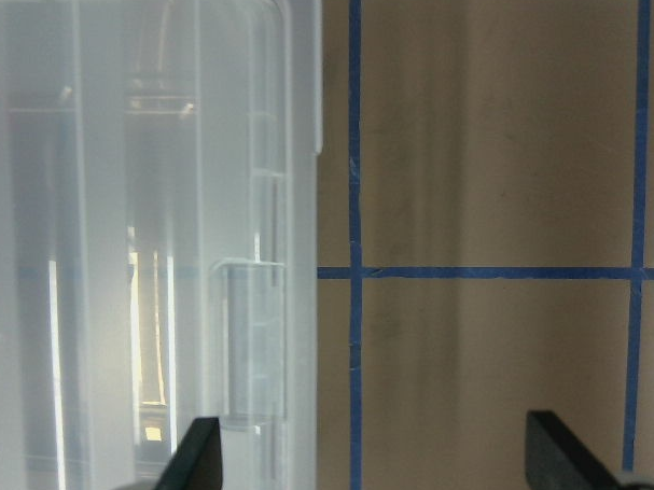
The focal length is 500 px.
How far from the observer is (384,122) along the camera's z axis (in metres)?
0.420

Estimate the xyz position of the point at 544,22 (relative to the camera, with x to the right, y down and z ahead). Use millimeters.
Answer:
(180, -185, 407)

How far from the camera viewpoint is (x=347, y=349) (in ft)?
1.429

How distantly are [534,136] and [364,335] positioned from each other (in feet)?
0.731

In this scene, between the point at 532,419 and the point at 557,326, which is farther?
the point at 557,326

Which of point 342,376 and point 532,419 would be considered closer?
point 532,419

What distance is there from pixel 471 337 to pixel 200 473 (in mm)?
344

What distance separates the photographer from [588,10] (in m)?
0.404

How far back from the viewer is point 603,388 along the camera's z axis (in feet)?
1.399

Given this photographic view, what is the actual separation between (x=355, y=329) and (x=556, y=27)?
304 mm

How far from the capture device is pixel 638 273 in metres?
0.418

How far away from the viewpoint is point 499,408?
43.3 cm

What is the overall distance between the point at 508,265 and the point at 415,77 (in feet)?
0.585

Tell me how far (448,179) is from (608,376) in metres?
0.220

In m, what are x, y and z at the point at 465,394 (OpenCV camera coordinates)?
(0.121, 0.131, 0.434)

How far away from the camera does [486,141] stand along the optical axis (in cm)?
41.7

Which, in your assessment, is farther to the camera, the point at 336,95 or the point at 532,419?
the point at 336,95

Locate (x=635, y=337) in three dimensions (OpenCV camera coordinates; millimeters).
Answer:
(265, 80, 422)

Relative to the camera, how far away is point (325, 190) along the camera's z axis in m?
0.426

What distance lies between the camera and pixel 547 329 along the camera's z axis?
42.6 cm

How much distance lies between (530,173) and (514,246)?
62mm
